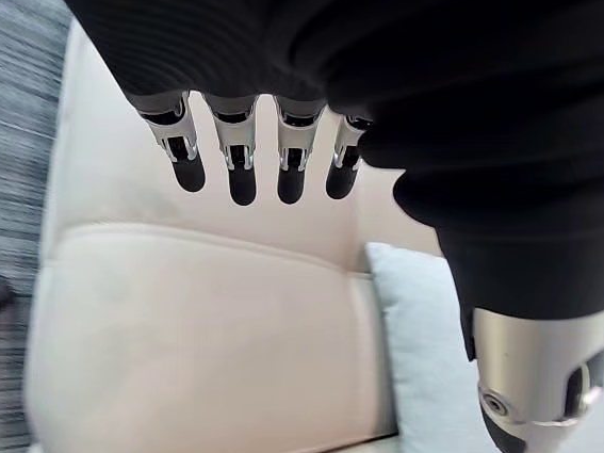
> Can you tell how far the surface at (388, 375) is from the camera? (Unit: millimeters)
413
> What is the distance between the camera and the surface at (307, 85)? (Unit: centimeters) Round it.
8
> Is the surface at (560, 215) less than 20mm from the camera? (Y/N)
N.
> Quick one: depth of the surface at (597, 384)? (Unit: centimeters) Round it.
6
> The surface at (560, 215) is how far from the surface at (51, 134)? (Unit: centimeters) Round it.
69
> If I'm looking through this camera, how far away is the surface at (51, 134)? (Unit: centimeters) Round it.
55
